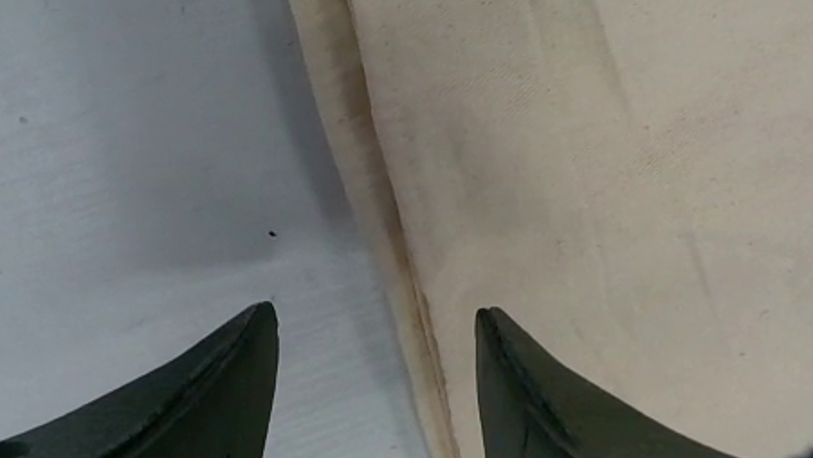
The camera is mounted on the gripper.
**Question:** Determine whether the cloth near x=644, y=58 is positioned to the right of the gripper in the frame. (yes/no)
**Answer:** yes

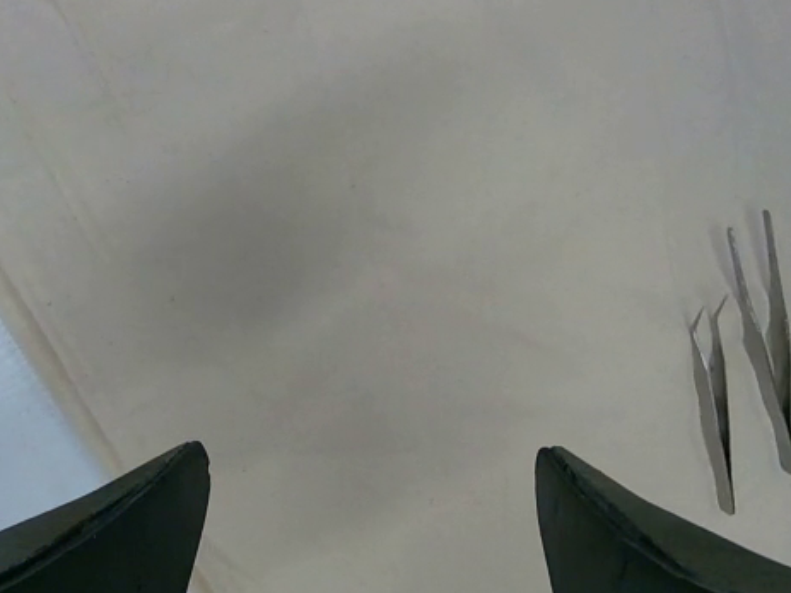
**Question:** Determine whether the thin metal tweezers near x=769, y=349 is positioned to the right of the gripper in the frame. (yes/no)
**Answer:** yes

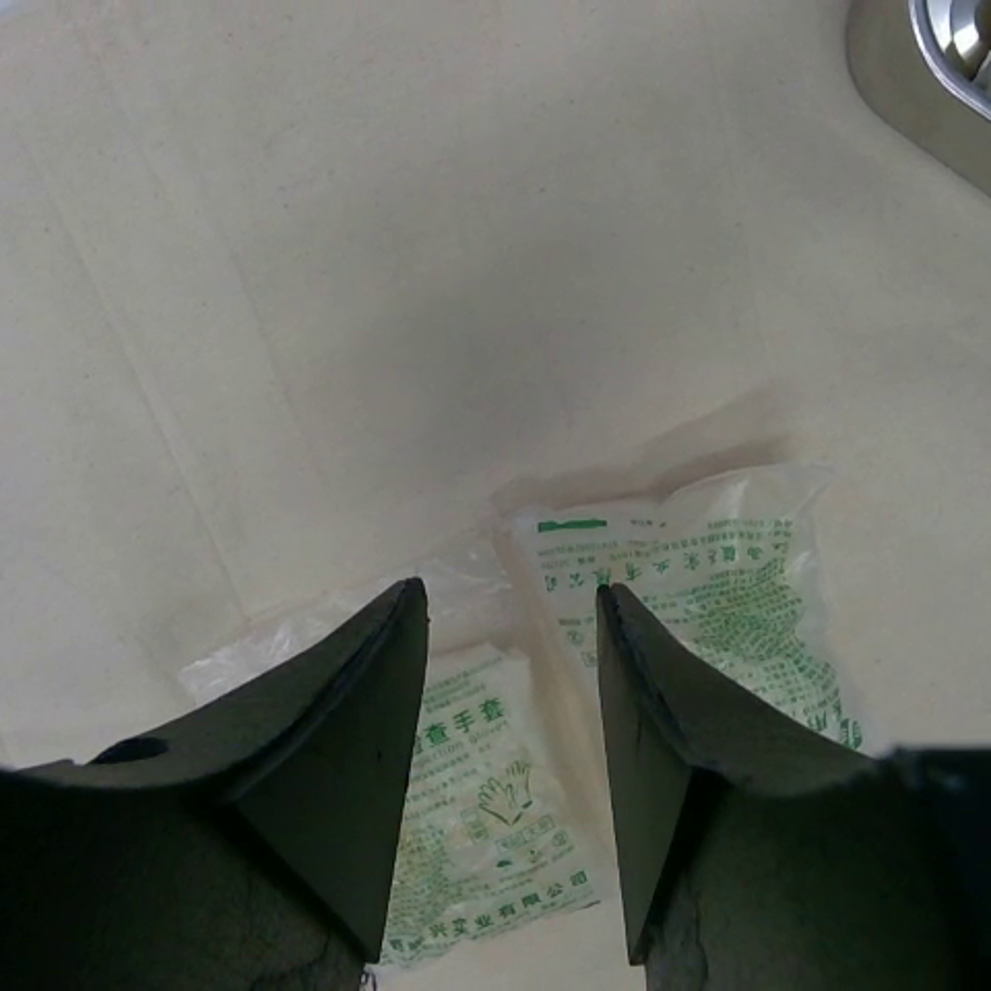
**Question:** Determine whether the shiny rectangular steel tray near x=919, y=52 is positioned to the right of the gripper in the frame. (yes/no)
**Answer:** yes

